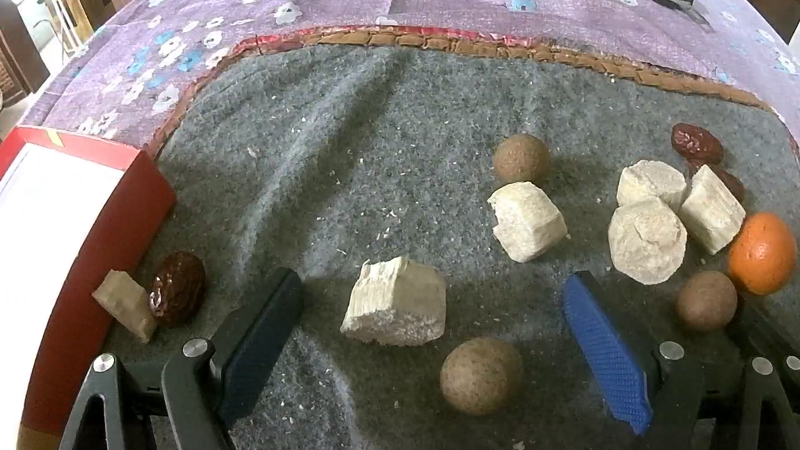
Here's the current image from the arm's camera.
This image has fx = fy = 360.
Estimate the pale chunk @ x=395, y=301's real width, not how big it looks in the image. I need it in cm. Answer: 2.7 centimeters.
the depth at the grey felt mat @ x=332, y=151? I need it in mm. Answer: 146 millimeters.
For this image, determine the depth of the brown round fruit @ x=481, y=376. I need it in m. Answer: 0.083 meters.
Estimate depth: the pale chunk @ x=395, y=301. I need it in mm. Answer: 88 millimeters.
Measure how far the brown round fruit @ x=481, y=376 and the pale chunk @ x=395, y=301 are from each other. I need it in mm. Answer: 30 millimeters.
